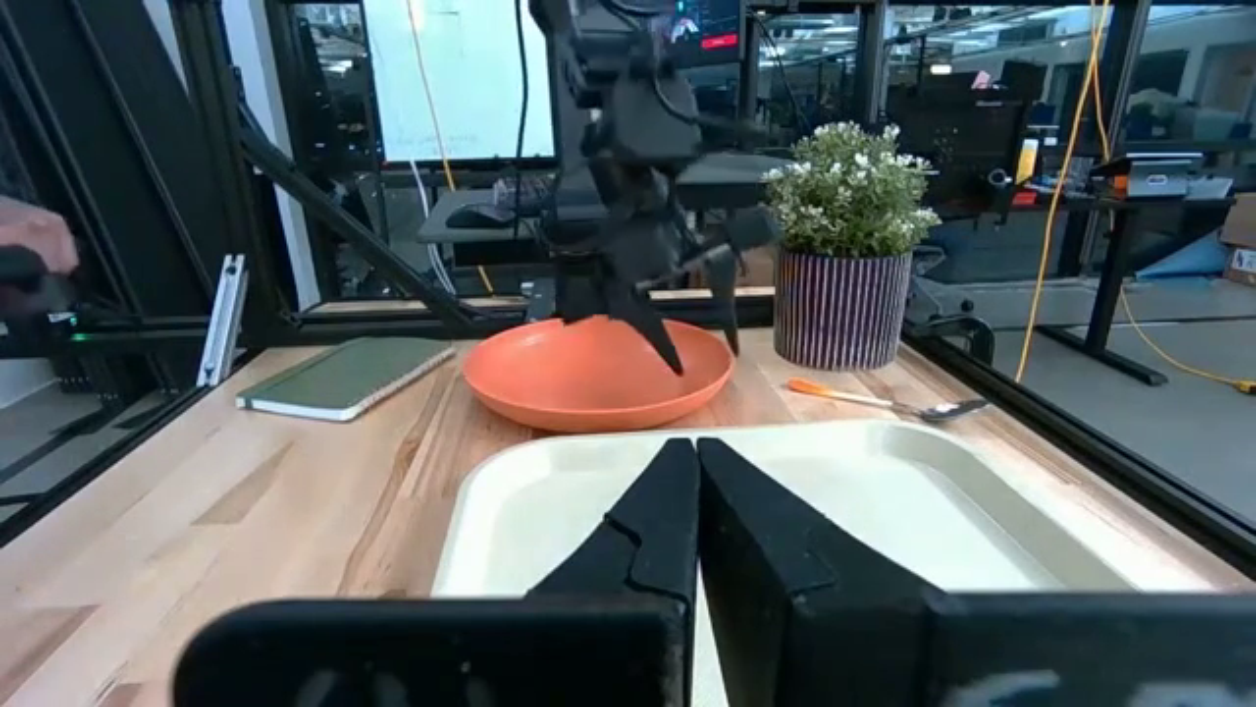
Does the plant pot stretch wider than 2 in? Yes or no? Yes.
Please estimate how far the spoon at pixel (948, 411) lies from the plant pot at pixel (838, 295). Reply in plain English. About 6.3 in, straight-line.
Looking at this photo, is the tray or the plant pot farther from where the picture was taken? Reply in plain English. The plant pot sits farther back.
